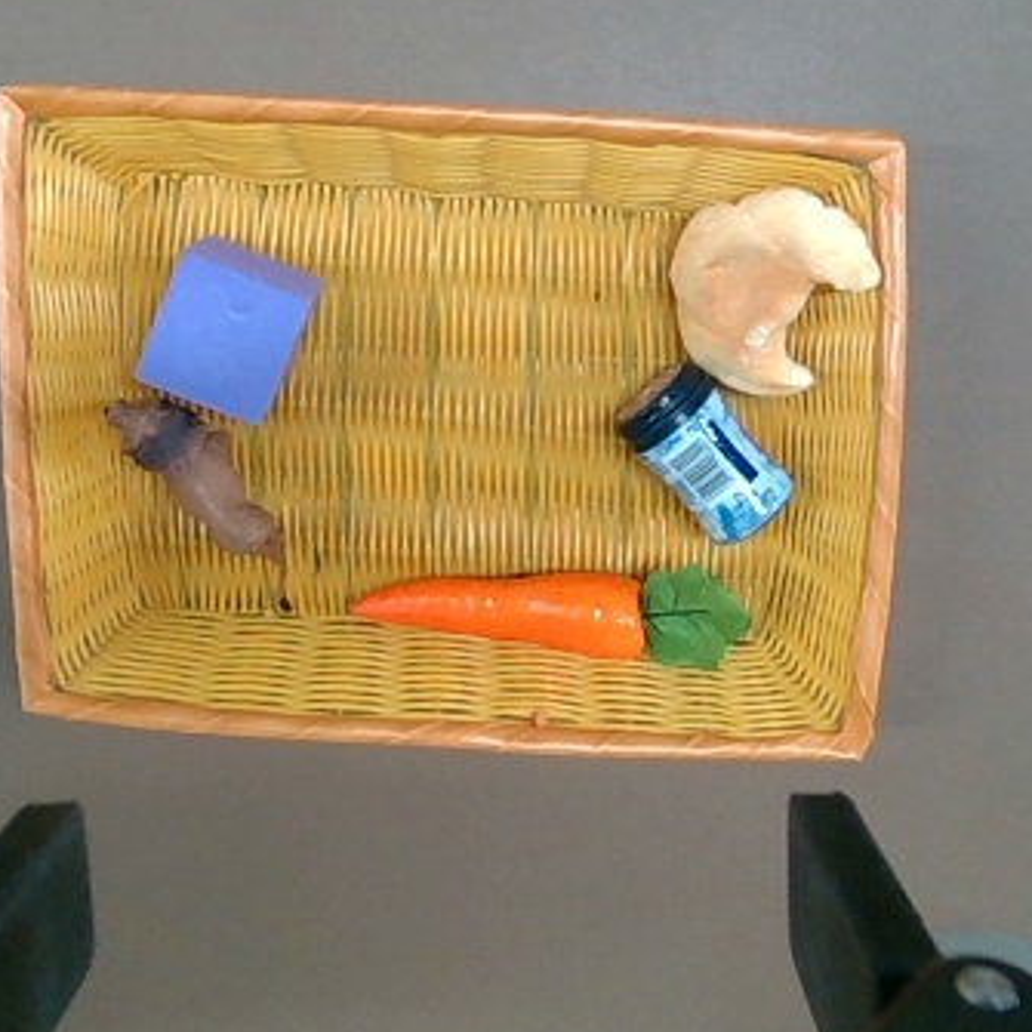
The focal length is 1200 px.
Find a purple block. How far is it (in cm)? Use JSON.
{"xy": [238, 306], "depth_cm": 51.8}
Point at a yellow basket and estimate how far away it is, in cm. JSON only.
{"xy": [491, 251], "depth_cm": 57.5}
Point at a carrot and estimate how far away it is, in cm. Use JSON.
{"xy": [586, 614], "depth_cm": 56.7}
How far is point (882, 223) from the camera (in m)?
0.517
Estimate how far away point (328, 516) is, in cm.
59.1
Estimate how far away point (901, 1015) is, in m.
0.103
